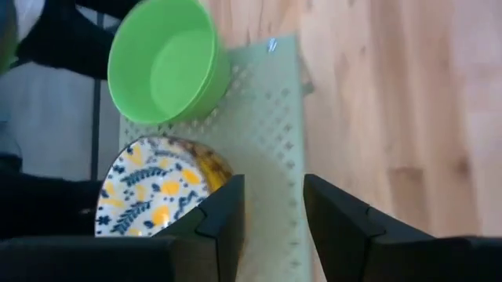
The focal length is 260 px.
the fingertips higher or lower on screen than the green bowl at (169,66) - Lower
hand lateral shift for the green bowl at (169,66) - Left: 10 cm
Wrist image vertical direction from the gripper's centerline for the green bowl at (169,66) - Up
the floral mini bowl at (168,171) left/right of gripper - Left
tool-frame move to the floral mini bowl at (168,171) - Left: 7 cm; down: 3 cm; forward: 7 cm
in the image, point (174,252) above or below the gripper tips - Below
